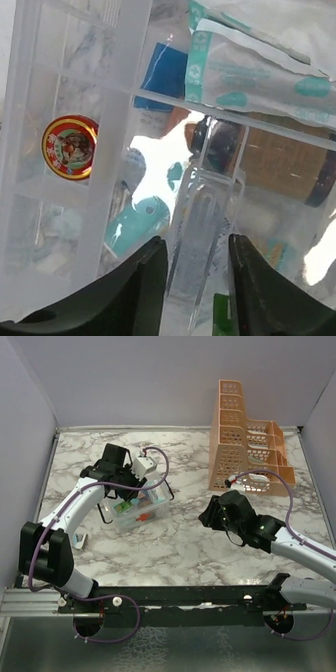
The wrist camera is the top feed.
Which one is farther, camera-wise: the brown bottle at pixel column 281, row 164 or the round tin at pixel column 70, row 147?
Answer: brown bottle
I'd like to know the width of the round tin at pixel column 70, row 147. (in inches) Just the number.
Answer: 0.8
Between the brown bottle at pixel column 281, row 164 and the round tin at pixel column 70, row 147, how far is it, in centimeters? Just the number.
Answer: 12.9
